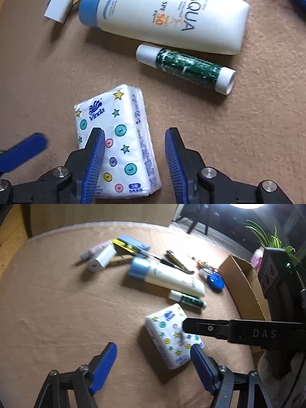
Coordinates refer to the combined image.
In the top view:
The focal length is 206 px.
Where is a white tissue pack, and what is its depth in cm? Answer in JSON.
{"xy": [120, 143], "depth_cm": 12.6}
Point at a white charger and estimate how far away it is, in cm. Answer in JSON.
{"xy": [61, 1], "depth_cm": 21.0}
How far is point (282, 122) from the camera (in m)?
0.096
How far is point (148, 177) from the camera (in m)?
0.116
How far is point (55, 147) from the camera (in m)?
0.204
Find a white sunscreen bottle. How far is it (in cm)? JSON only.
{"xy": [166, 16], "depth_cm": 12.6}
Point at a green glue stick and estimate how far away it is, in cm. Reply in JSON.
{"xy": [186, 69], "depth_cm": 12.3}
